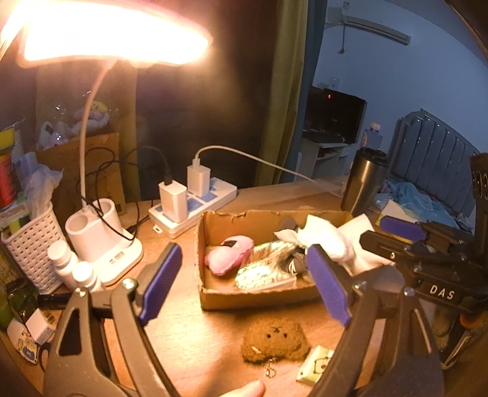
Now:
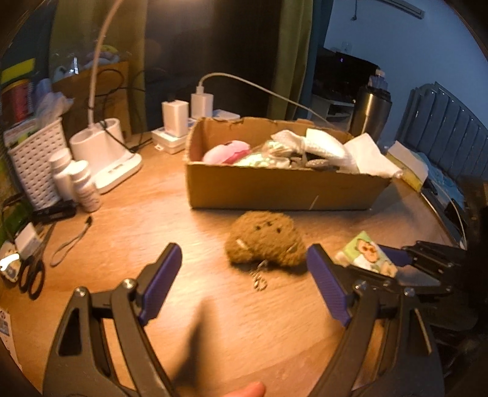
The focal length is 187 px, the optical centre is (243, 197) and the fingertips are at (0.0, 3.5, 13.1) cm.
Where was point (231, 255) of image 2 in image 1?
[247, 358]
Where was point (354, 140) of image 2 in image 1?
[352, 221]
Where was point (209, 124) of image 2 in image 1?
[211, 218]
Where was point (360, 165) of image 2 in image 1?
[358, 250]
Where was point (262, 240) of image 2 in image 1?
[272, 346]
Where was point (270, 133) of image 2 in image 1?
[273, 229]
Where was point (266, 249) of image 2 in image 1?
[276, 351]
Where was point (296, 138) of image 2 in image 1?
[299, 236]
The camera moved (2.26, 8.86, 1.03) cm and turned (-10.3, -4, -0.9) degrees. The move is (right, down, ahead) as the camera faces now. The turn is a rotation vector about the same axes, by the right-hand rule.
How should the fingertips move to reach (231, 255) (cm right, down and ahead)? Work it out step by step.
In image 1: (247, 358)
Lens distortion: too large to triangulate
Estimated depth ≈ 15.7 cm
Right of the camera = (x - centre x) × depth / focal length = (231 - 243) × 15.7 / 187 = -1.0 cm
Down from the camera = (y - centre y) × depth / focal length = (255 - 197) × 15.7 / 187 = 4.9 cm
From the fingertips = (right, down, depth) - fingertips = (-1.0, 4.9, 15.7) - (0.0, 3.5, 13.1) = (-1.0, 1.4, 2.6) cm
If I closed now, would that point be between the fingertips? no
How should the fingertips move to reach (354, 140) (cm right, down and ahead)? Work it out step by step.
In image 1: (352, 221)
Lens distortion: too large to triangulate
Estimated depth ≈ 25.2 cm
Right of the camera ≈ 17.9 cm
Down from the camera ≈ -9.2 cm
From the fingertips = (right, down, depth) - fingertips = (17.9, -9.2, 25.2) - (0.0, 3.5, 13.1) = (17.9, -12.7, 12.1) cm
If I closed now, would that point be between the fingertips? no
